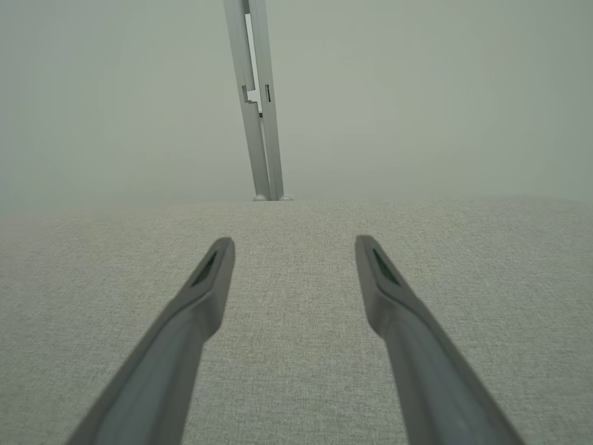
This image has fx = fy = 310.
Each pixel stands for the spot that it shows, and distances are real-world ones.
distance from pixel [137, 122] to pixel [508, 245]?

Roughly 77.6 cm.

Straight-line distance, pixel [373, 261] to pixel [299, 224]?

Roughly 29.6 cm.

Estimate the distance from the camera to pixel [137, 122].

Roughly 72.3 cm.

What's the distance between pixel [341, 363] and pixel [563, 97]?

Roughly 70.1 cm.

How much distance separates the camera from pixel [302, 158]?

Roughly 71.8 cm.

